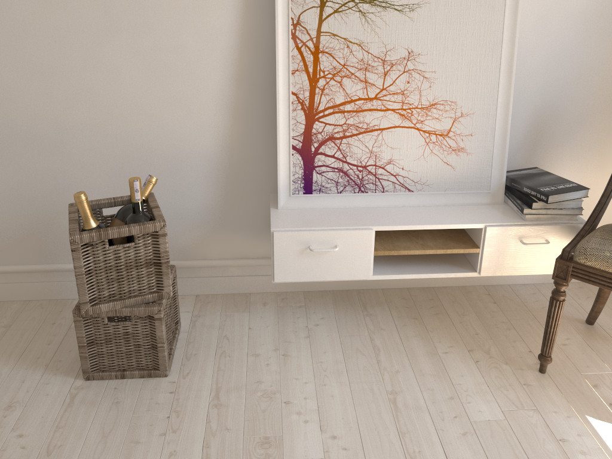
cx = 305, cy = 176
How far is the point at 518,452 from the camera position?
1469 millimetres

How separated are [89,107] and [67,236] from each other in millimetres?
542

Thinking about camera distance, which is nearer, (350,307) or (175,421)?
(175,421)

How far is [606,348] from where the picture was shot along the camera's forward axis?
1.89 metres

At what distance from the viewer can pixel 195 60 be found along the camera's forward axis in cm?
190

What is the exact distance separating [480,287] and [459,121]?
790 millimetres

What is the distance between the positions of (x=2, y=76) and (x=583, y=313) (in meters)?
2.37

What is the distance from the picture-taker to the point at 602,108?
6.80 feet

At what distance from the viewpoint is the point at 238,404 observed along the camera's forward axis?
163 centimetres

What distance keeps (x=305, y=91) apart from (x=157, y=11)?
1.91ft

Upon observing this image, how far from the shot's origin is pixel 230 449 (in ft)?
4.83

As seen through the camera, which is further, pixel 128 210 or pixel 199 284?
pixel 199 284

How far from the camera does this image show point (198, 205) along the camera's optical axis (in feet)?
6.84

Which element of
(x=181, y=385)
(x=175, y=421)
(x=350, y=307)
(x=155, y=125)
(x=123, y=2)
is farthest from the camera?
(x=350, y=307)

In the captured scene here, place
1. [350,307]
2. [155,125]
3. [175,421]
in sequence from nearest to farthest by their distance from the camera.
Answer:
[175,421] < [155,125] < [350,307]

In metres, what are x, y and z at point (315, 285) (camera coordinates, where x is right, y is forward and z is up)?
(0.04, 2.23, -0.46)

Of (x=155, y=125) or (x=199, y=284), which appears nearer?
(x=155, y=125)

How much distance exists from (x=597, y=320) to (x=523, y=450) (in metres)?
0.82

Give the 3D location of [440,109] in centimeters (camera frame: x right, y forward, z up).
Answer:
(49, 191, 24)

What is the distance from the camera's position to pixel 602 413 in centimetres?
160

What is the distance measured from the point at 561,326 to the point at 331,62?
4.36 ft

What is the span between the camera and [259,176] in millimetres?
2062

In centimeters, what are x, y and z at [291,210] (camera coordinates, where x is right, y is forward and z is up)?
(-5, 193, -12)
